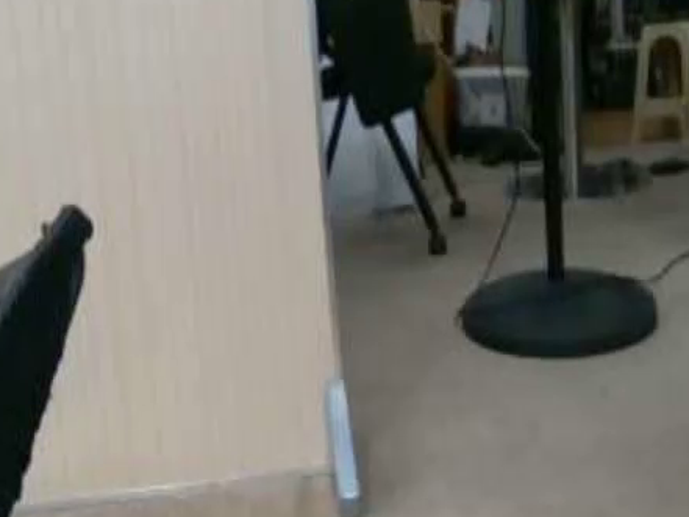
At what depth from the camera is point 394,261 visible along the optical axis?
223.3cm

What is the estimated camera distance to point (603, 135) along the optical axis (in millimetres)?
3627

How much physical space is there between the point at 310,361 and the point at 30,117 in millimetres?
479

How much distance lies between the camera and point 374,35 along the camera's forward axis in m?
2.038

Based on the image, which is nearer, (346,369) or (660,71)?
(346,369)

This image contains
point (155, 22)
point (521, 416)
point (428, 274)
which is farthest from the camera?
point (428, 274)

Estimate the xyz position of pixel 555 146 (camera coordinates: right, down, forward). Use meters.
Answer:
(0.438, -0.174, 1.575)

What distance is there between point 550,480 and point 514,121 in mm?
2532

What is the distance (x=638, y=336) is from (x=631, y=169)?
1.481 m

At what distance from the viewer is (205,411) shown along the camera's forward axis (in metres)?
1.148

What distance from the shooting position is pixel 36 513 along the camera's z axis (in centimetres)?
114.7

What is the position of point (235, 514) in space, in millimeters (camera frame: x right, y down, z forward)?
(-156, 276, 1091)

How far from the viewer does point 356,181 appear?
2.829 metres

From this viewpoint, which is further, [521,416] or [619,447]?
[521,416]

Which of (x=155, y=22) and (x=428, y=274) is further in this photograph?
(x=428, y=274)

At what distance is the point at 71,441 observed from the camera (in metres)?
1.145

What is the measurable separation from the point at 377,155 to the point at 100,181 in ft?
5.895

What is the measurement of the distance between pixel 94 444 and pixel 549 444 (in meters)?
0.693

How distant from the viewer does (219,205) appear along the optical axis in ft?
3.643

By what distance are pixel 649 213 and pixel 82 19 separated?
1844mm

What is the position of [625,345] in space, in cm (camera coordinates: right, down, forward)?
(54.9, 12.8, 147.3)

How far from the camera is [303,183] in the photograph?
3.644 feet

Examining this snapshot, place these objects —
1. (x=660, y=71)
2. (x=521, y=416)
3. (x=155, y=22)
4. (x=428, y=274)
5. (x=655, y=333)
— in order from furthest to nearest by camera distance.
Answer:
1. (x=660, y=71)
2. (x=428, y=274)
3. (x=655, y=333)
4. (x=521, y=416)
5. (x=155, y=22)
